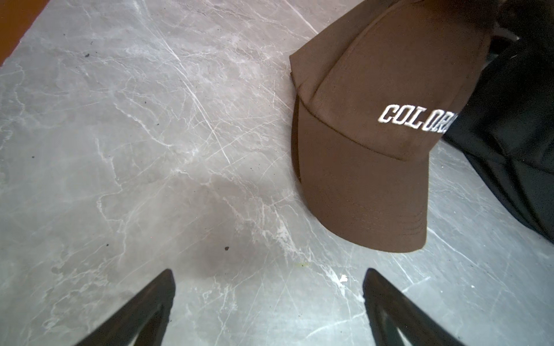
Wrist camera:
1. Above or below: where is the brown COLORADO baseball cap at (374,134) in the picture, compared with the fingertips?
Above.
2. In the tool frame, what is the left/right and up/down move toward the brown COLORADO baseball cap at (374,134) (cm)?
9.5 centimetres right, 3.4 centimetres up.
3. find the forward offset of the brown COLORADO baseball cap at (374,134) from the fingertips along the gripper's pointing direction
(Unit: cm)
Approximately 11.1 centimetres.
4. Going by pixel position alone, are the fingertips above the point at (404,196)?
No.
